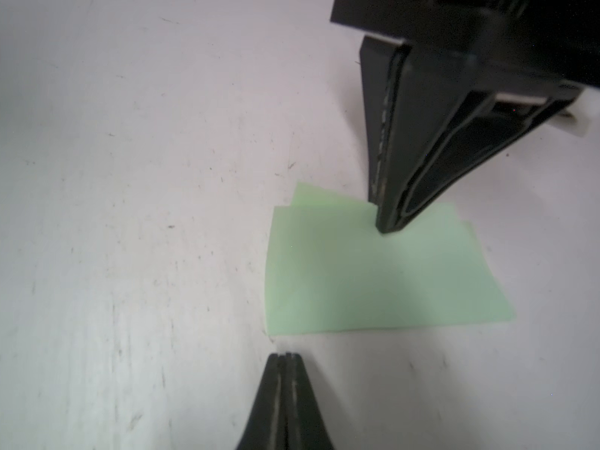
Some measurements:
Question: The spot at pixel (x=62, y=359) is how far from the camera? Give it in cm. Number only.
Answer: 8.6

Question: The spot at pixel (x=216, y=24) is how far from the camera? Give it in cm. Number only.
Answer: 19.4

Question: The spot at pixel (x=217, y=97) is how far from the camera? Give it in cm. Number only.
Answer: 15.9

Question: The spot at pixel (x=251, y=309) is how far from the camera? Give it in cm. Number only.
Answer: 10.6

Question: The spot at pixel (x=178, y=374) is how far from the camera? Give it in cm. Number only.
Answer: 9.1

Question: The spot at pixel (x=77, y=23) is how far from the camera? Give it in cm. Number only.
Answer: 16.2

